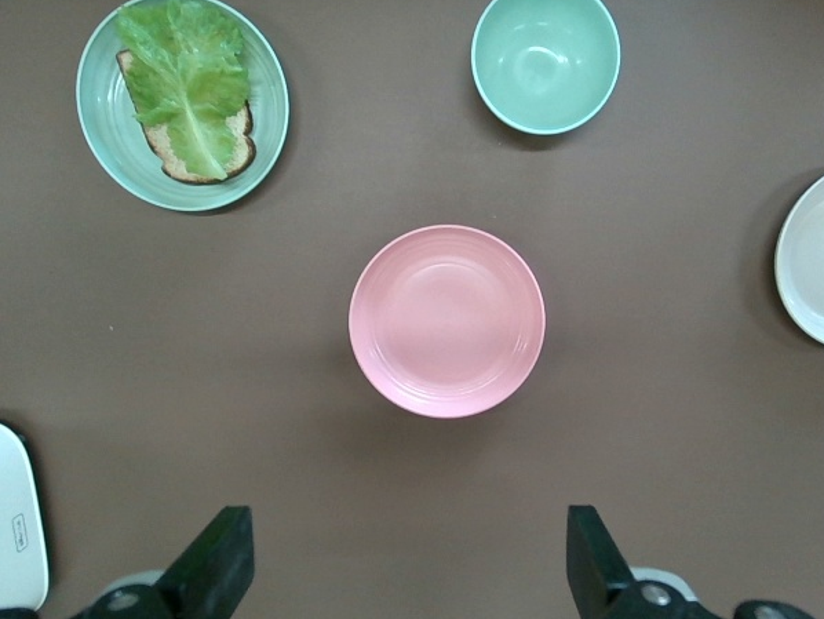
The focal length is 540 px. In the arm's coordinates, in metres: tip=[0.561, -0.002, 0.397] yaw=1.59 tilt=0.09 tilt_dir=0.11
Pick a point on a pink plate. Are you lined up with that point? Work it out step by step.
Pink plate: pixel (448, 323)
Where the gripper would land: (432, 307)
Gap right in the picture ~ 0.017 m
Gap up in the picture ~ -0.016 m
Picture right, in the arm's axes = (cos(yaw), sin(yaw)) = (cos(1.59), sin(1.59)) = (-0.019, 1.000)
Picture up, in the arm's axes = (-sin(yaw), cos(yaw)) = (-1.000, -0.019)
Move = gap right * picture right + gap up * picture up = 0.017 * (-0.019, 1.000) + (-0.016) * (-1.000, -0.019) = (0.016, 0.017) m
New position = tip + move = (0.561, -0.002) + (0.016, 0.017) = (0.577, 0.015) m
Distance to move = sqrt(0.016**2 + 0.017**2) = 0.023 m
Lined up (within 0.02 m)? 0.023 >= 0.02, so no
